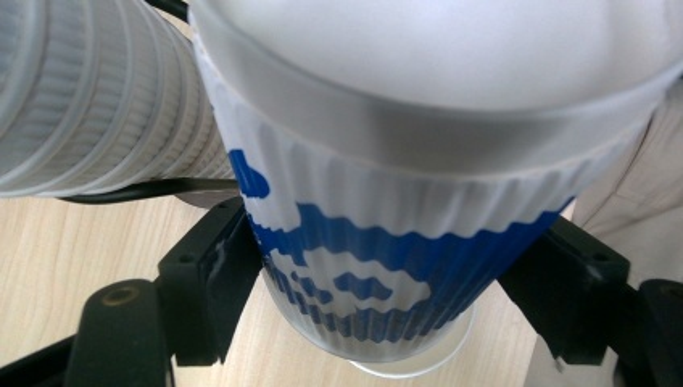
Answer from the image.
What is the true 3D distance from the point at (153, 300) to the point at (215, 268)?

approx. 13 mm

The point at (543, 362) — depth?

approx. 333 mm

So is the point at (24, 92) further from the camera than 50 mm, would you say?

yes

Say how far the point at (543, 362) is from the point at (49, 81).

approx. 409 mm

